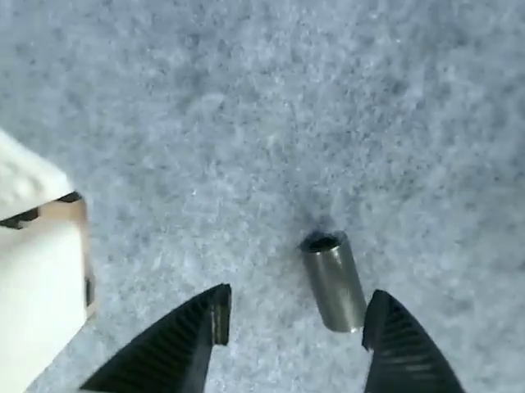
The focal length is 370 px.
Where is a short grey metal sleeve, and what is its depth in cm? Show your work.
Position in the image: (329, 262)
Endpoints: (311, 288), (358, 275)
Apparent size = √((358 − 311)² + (288 − 275)²) = 49 px
True size ≈ 2.1 cm
Distance = focal length × true size ÷ apparent size = 370 × 2.1 ÷ 49 = 15.9 cm
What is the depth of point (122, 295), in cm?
16.5
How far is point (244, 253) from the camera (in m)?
0.155
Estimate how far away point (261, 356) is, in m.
0.185
